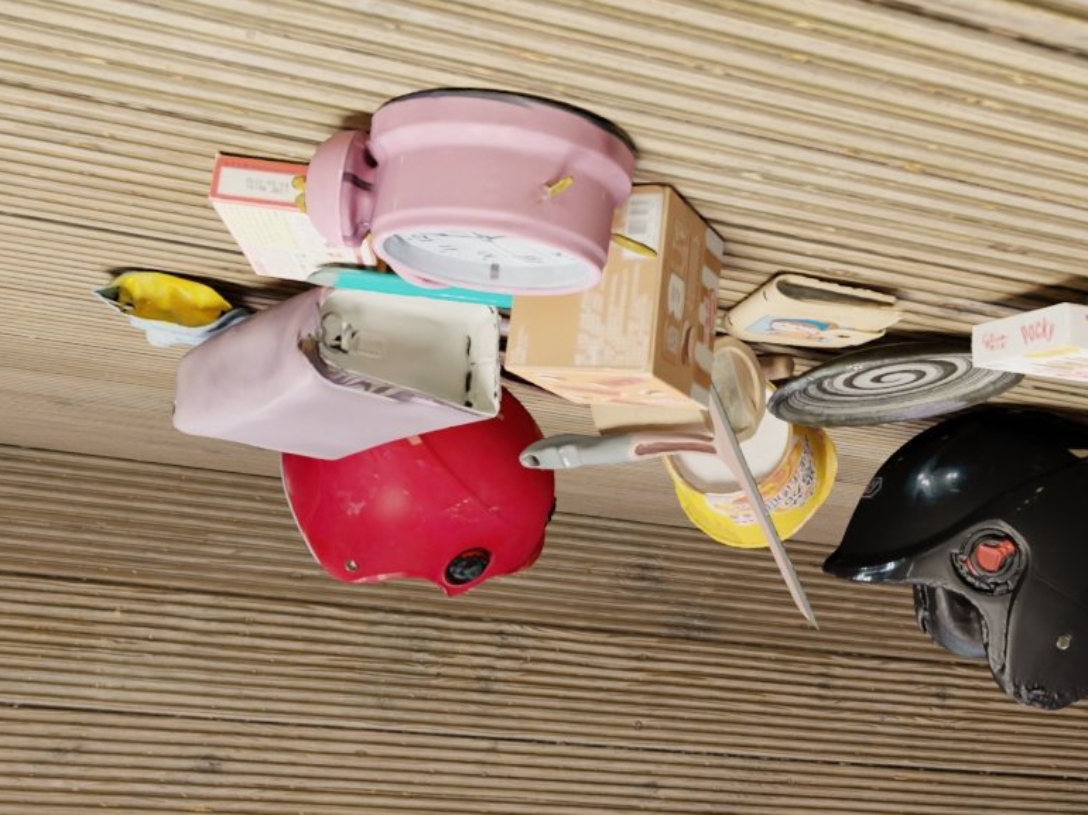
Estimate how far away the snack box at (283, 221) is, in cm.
70.3
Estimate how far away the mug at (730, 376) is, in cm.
96.4
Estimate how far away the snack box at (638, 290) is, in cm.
65.4
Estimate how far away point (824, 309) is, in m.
0.784
